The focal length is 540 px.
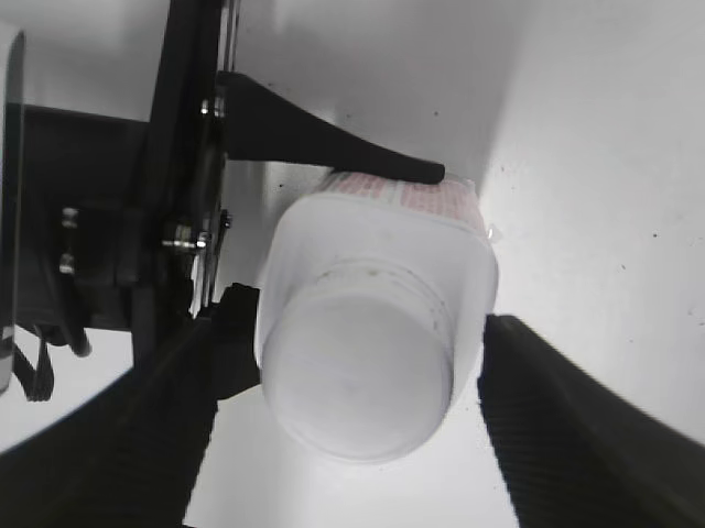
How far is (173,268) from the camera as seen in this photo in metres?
0.161

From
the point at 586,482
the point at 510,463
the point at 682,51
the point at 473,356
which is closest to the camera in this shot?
the point at 586,482

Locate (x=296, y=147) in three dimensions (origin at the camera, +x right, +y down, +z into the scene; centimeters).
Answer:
(-1.7, -2.9, 16.1)

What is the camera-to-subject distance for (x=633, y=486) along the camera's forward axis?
6.3 centimetres

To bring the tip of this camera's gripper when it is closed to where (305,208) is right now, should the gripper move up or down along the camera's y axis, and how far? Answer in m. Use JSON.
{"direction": "up", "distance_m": 0.034}

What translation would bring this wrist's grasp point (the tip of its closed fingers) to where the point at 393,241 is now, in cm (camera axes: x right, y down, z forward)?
(1.0, -2.6, 0.5)

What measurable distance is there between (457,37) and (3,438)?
0.327 metres

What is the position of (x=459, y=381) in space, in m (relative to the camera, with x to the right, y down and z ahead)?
(0.025, 0.033, 0.132)

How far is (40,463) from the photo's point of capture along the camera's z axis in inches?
2.69

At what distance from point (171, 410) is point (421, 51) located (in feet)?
0.513

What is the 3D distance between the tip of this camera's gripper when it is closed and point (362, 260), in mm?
22

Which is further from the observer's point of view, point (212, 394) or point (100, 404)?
point (212, 394)

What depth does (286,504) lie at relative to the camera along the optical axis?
297mm

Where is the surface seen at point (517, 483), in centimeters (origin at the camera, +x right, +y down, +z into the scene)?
(3.0, 4.5, 10.2)

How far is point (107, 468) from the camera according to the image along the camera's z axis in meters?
0.070

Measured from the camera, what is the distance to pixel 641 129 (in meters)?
0.197

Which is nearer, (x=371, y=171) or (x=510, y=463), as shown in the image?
(x=510, y=463)

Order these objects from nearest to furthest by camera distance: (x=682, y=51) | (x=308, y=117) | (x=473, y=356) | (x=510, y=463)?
(x=510, y=463)
(x=473, y=356)
(x=308, y=117)
(x=682, y=51)

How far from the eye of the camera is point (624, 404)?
0.275 feet

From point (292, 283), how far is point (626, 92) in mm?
143

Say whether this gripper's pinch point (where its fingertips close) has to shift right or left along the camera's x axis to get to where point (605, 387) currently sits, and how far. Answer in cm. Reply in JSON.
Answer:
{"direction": "right", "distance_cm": 4.2}

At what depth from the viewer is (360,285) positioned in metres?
0.111

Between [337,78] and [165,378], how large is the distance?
5.84 inches

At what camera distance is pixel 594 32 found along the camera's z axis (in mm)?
188

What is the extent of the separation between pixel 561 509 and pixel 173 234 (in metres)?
0.112

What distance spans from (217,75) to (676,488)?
0.151m

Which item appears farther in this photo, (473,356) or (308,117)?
(308,117)
